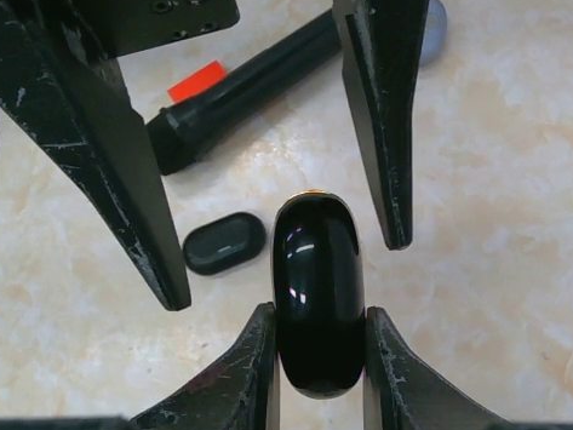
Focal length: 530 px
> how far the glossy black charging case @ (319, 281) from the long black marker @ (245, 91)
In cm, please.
Looks like 32.5 cm.
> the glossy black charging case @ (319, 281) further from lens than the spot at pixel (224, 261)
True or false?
False.
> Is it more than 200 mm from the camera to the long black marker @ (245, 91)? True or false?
True.
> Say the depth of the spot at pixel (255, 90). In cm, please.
Depth: 42.8 cm.
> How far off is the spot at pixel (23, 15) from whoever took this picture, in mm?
Estimated at 104 mm.
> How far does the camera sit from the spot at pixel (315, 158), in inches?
The depth is 17.4 in.
